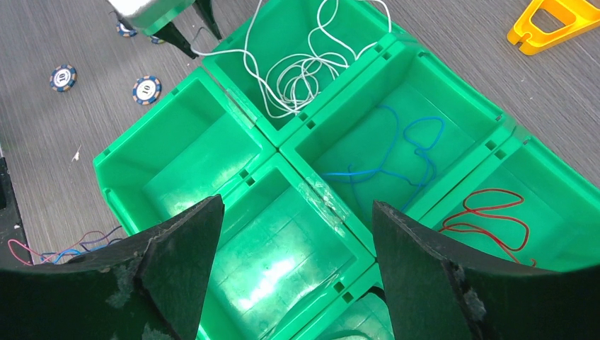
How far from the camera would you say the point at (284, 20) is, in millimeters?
319 millimeters or so.
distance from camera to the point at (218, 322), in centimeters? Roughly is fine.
I'd say 30 centimeters.
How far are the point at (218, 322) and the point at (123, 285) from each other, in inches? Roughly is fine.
Just about 10 inches.
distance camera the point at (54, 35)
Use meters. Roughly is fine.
Depth: 0.45 meters.
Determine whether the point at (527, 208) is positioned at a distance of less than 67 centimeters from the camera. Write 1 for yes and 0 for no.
1
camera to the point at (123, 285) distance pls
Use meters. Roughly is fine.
About 0.07 meters.
